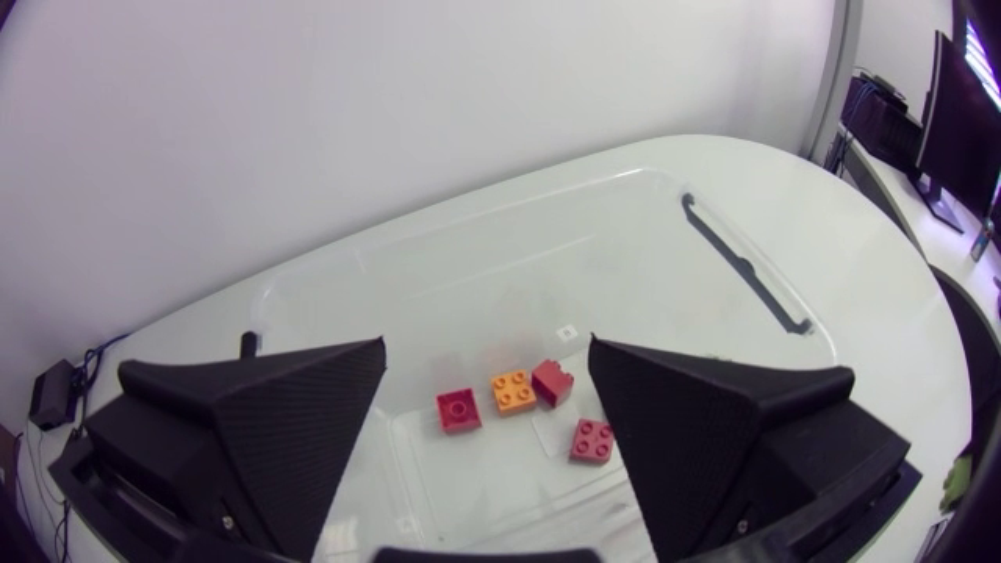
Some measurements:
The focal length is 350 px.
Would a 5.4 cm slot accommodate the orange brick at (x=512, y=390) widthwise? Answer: Yep.
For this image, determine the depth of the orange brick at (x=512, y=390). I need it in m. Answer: 0.283 m.
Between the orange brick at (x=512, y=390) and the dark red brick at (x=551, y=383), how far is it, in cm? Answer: 3.4 cm.
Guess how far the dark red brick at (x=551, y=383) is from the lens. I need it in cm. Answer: 27.4 cm.
